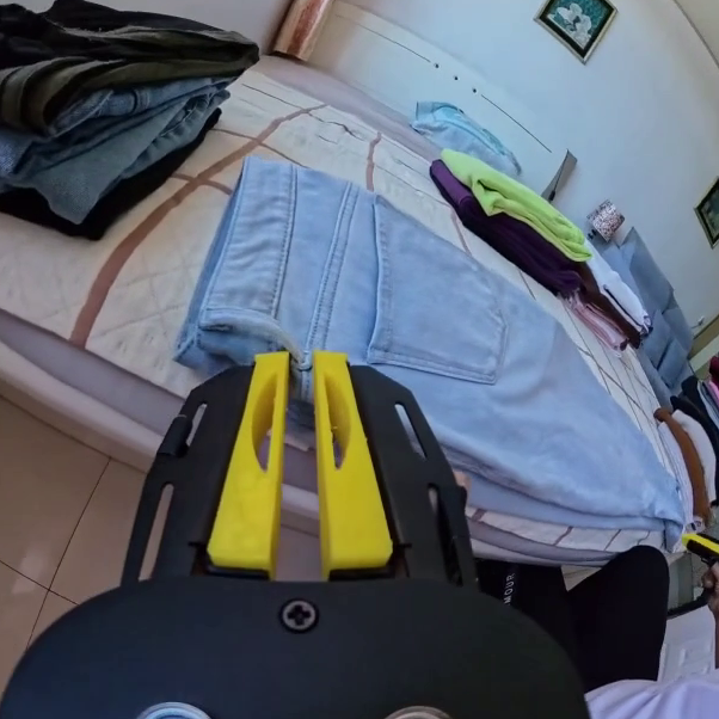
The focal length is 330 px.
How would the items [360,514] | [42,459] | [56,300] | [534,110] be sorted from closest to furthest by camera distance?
[360,514] → [56,300] → [42,459] → [534,110]

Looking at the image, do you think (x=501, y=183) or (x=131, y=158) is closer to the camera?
(x=131, y=158)

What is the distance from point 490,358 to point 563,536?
0.35m

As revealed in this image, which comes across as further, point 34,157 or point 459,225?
point 459,225

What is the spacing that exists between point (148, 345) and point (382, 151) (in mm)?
894

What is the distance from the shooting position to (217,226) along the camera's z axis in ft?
0.90

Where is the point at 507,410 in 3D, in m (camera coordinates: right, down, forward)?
(0.167, 0.055, 0.359)

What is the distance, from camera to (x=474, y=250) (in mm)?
676

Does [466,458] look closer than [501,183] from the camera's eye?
Yes

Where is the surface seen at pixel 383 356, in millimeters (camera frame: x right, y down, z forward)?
(21, -2, 282)

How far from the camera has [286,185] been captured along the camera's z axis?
298 mm

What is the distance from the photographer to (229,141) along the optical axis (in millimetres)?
419

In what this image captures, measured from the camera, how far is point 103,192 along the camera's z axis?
19.6 cm

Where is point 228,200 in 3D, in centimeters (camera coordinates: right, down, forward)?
(-12.9, -16.7, 30.2)

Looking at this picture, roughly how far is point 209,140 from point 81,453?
799 mm

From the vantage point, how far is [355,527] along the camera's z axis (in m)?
0.07

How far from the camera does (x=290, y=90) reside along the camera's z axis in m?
0.91

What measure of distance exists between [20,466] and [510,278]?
4.159ft

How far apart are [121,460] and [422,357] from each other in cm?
79.9

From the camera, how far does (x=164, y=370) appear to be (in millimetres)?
230

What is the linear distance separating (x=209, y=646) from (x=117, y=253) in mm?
283

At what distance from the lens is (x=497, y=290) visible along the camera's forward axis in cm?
41.2

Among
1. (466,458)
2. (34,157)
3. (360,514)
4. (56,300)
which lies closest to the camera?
(360,514)
